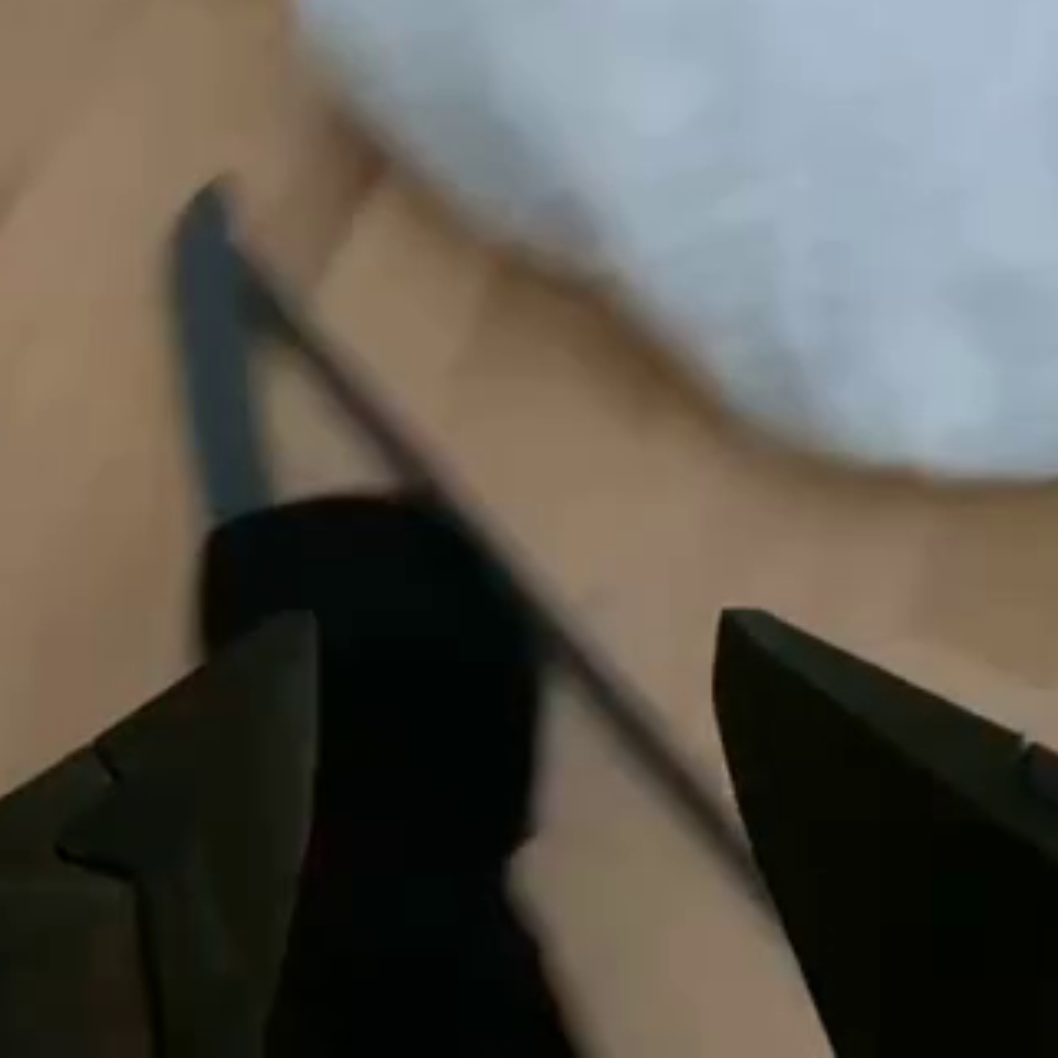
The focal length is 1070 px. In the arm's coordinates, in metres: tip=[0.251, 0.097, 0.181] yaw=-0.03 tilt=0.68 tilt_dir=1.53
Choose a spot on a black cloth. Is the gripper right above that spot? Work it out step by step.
Black cloth: pixel (403, 693)
Going straight down, the gripper lands at: (438, 752)
Offset right in the image ~ -0.008 m
Offset up in the image ~ 0.015 m
Image right, in the arm's axes = (cos(yaw), sin(yaw)) = (cos(-0.03), sin(-0.03)) = (1.000, -0.030)
Image up, in the arm's axes = (-sin(yaw), cos(yaw)) = (0.030, 1.000)
Move = offset right * image right + offset up * image up = -0.008 * (1.000, -0.030) + 0.015 * (0.030, 1.000) = (-0.008, 0.015) m
New position = tip + move = (0.251, 0.097) + (-0.008, 0.015) = (0.243, 0.112) m
Length of the move = sqrt((-0.008)**2 + 0.015**2) = 0.017 m
Lined up (within 0.02 m)? 0.017 < 0.02, so yes
